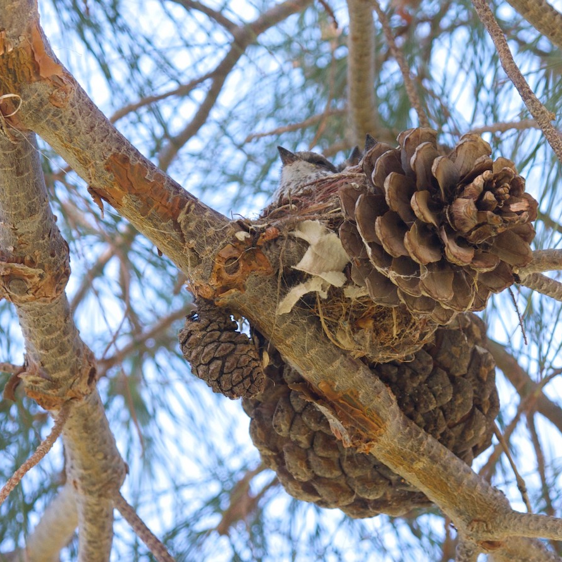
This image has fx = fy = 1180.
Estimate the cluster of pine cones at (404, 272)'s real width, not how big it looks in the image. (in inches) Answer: ~4.3 in
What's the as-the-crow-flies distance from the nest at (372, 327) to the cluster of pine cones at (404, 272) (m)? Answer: ~0.054 m
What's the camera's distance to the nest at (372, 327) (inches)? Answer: ~18.8 in
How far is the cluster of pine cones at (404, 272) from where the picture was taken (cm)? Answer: ~42.8 cm
